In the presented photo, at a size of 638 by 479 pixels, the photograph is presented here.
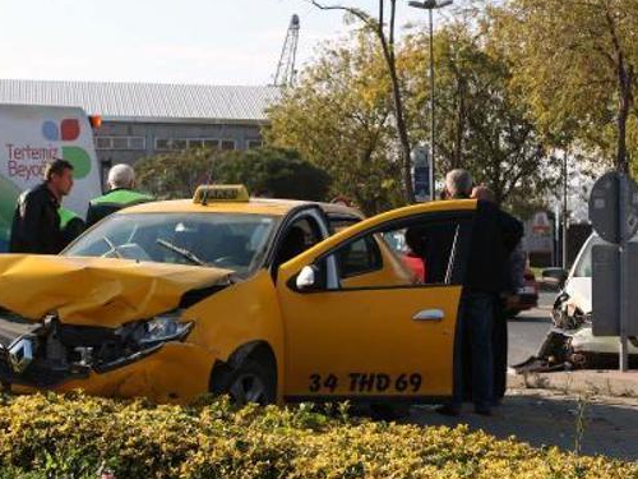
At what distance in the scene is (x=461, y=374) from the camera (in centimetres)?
858

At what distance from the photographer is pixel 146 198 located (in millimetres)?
11087

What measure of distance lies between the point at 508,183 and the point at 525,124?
11.1ft

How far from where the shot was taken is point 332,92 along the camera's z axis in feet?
200

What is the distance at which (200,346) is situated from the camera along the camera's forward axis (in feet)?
24.1

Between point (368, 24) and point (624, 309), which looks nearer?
point (624, 309)

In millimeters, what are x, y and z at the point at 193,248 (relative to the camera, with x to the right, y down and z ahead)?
(-845, 60, 8826)

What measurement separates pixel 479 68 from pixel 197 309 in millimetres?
47360

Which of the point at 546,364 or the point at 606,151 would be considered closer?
the point at 546,364

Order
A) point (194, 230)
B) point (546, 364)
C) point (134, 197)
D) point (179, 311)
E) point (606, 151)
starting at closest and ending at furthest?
point (179, 311) < point (194, 230) < point (134, 197) < point (546, 364) < point (606, 151)

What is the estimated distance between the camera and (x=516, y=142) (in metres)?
56.2

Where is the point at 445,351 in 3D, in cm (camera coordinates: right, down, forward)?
(82, 72, 845)

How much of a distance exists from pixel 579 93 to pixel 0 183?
2612cm

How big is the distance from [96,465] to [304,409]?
1031 mm

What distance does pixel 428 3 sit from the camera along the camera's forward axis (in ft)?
136

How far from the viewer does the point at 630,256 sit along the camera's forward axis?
1192 centimetres

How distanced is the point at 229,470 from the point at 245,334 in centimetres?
234

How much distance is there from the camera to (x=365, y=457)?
518 centimetres

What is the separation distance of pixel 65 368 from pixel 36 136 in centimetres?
530

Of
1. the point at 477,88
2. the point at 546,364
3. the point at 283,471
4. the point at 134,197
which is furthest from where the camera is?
the point at 477,88

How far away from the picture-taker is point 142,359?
7153 mm

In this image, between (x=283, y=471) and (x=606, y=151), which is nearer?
(x=283, y=471)

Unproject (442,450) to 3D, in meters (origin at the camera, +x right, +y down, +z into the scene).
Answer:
(0.51, 0.88, 5.44)
